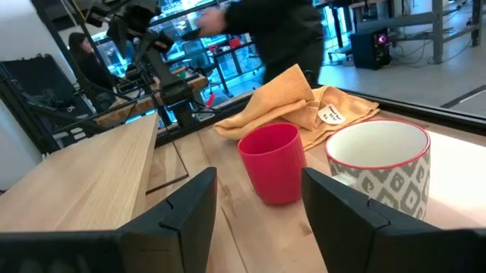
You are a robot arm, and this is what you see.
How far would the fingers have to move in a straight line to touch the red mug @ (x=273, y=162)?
Roughly 7.7 inches.

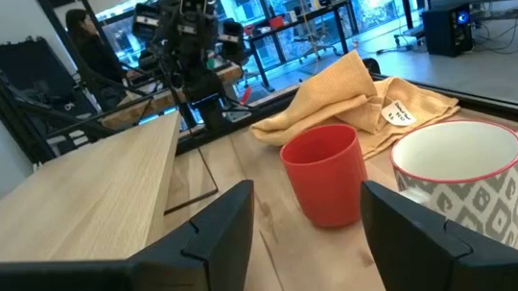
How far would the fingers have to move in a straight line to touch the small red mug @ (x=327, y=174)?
Roughly 7.7 inches.

